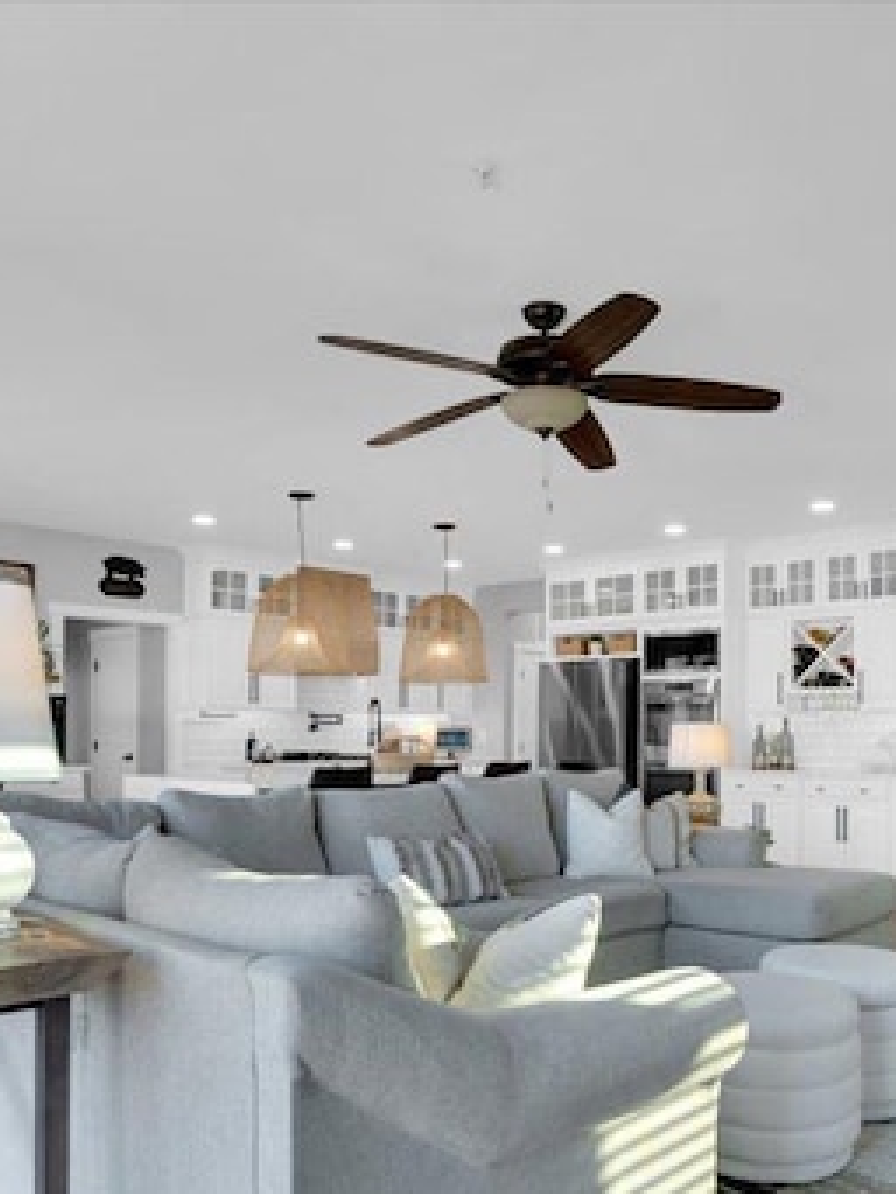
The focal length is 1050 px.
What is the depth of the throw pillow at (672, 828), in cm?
472.7
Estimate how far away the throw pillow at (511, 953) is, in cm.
191.6
